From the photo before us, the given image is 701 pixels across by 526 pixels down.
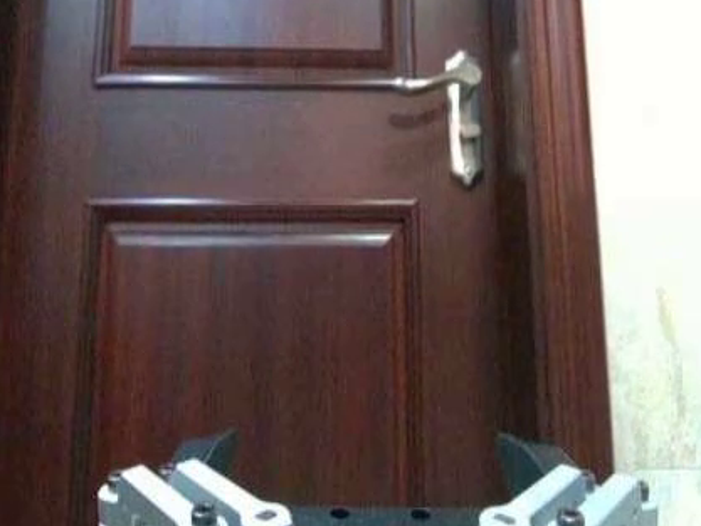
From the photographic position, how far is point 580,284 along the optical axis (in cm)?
62.6

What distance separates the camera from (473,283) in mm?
734

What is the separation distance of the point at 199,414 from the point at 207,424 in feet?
0.048

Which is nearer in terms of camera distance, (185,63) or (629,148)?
(629,148)

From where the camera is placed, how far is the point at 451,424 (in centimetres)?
70.9

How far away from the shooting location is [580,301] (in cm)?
62.3

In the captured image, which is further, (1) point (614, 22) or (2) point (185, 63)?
(2) point (185, 63)

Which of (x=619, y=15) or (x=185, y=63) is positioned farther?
(x=185, y=63)

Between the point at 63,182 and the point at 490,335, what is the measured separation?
1.944ft

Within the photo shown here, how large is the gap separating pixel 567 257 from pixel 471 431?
0.207m

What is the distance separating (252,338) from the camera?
2.339 ft

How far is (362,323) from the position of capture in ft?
2.369

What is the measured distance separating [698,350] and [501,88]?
0.341 m

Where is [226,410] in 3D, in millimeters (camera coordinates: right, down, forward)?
(-161, 143, 700)

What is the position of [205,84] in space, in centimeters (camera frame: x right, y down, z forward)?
(-20.2, -18.7, 75.6)

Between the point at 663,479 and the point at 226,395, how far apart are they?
524mm

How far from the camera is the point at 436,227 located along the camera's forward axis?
2.436ft

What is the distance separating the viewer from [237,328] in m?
0.714

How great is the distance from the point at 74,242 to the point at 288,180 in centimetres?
29.0

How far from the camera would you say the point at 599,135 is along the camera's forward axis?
2.198 ft

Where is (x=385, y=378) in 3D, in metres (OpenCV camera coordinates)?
(0.046, 0.114, 0.714)
